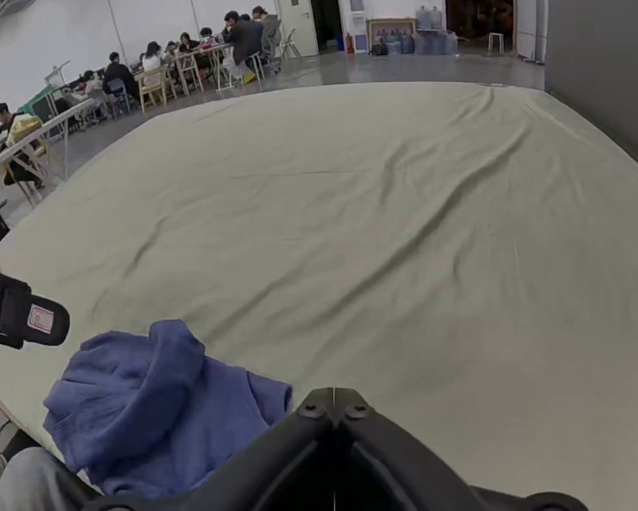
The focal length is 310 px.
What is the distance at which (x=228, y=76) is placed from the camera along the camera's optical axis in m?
4.470

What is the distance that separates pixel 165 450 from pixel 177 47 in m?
6.957

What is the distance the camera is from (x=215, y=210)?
562mm

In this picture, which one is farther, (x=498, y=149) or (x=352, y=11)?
(x=352, y=11)

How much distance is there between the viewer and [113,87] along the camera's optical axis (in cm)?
443.3

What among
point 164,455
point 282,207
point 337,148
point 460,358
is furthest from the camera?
point 337,148

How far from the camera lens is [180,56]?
4265 mm

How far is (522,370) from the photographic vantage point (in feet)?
0.837

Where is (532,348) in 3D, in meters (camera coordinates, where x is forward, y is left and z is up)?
(0.269, -0.223, -0.099)

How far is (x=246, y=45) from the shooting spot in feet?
12.959

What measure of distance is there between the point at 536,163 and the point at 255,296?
0.609 metres

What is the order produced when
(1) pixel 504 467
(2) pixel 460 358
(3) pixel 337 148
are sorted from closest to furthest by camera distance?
1. (1) pixel 504 467
2. (2) pixel 460 358
3. (3) pixel 337 148

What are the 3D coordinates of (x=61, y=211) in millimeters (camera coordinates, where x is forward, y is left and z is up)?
(760, 805, 135)

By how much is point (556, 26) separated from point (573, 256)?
3.560 ft

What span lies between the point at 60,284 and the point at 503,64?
6.307 metres

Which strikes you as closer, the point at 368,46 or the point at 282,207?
the point at 282,207

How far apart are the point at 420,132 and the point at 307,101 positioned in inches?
20.75

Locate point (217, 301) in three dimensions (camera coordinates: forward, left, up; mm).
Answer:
(391, 131, -59)

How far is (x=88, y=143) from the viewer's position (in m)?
4.346

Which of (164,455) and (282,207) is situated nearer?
(164,455)

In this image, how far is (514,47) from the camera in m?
4.908

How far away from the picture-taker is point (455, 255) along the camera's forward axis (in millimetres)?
386

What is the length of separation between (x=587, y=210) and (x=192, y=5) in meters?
8.201
